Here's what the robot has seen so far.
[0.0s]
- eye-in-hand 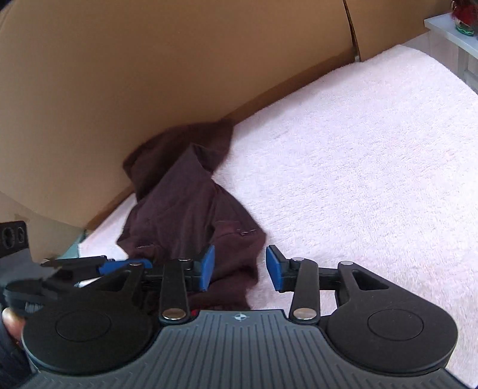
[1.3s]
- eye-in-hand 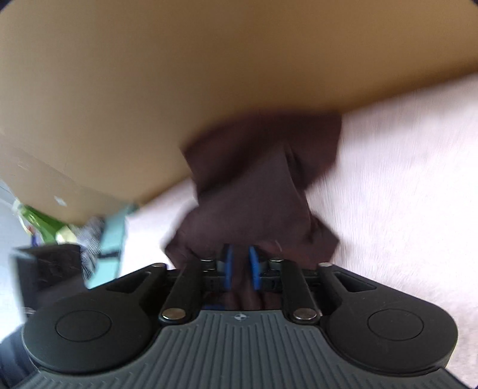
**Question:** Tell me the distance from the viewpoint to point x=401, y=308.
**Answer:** Estimated at 4.9 cm.

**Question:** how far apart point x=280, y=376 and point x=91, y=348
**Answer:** The distance is about 4.5 cm.

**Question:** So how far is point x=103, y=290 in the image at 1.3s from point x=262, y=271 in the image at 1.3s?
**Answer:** That's roughly 6.9 cm.

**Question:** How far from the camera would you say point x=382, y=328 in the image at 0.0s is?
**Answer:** Roughly 4.3 cm from the viewpoint.

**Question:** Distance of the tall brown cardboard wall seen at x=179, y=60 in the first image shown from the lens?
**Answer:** 27.8 cm or so.

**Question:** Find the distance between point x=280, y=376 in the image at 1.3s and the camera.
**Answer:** I'd estimate 3.5 cm.

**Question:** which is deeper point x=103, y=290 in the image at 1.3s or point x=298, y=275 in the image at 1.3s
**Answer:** Point x=298, y=275 in the image at 1.3s.

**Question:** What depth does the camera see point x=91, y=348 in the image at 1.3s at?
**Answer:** 3.6 cm.

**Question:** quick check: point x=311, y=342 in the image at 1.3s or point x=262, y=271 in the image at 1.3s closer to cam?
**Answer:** It looks like point x=311, y=342 in the image at 1.3s is nearer.

